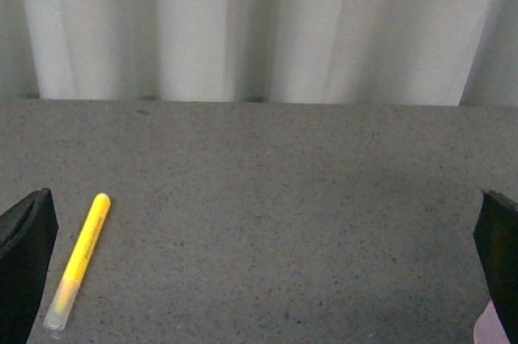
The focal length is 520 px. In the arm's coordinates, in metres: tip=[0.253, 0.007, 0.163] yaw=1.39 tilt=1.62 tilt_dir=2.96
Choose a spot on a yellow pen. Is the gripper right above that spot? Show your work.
Yellow pen: at (78, 261)
Spot straight below the gripper: below the picture
Gap right in the picture ≈ -0.110 m
Gap up in the picture ≈ 0.228 m
Picture right, in the arm's axes = (cos(yaw), sin(yaw)) = (cos(1.39), sin(1.39)) = (0.180, 0.984)
Picture up, in the arm's axes = (-sin(yaw), cos(yaw)) = (-0.984, 0.180)
Move = gap right × picture right + gap up × picture up = -0.110 × (0.180, 0.984) + 0.228 × (-0.984, 0.180) = (-0.244, -0.067) m
New position = tip + move = (0.253, 0.007) + (-0.244, -0.067) = (0.009, -0.060) m
Length of the move = √((-0.244)² + (-0.067)²) = 0.253 m
Lined up (within 0.02 m)? 0.253 ≥ 0.02, so no
